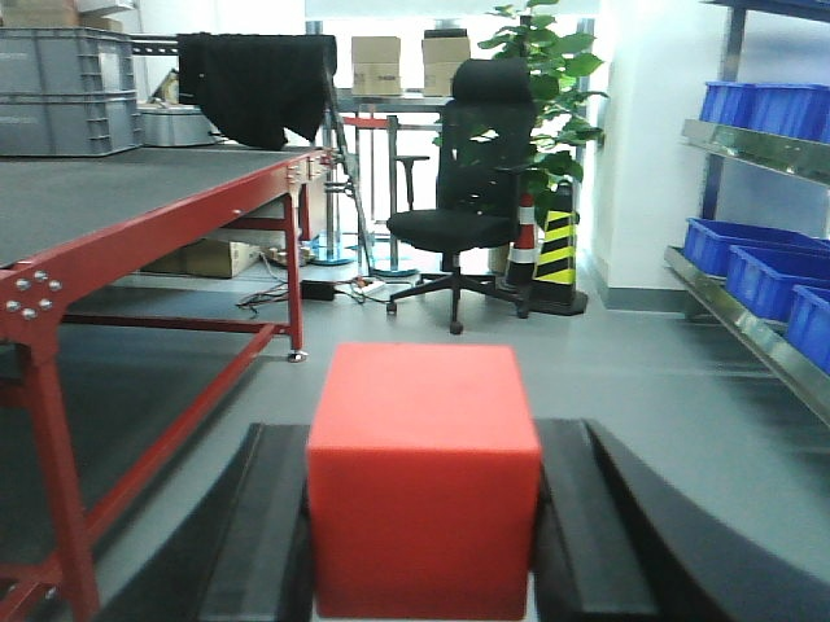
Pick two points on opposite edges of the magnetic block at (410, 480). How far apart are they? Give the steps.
Physical size ~ 3.0 cm
Edge pixels: (308, 479), (536, 483)
Size in the image = sqrt((536 - 308)**2 + (483 - 479)**2) = 228 px
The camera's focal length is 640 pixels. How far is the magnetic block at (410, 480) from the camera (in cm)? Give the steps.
Distance from the camera = focal length * physical size / size in the image = 640 * 3.0 / 228 = 8.4 cm
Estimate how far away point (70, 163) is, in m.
2.17
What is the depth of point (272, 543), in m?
0.09
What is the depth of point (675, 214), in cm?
287.6
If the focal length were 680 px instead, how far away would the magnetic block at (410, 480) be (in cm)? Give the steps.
Distance from the camera = focal length * physical size / size in the image = 680 * 3.0 / 228 = 8.9 cm
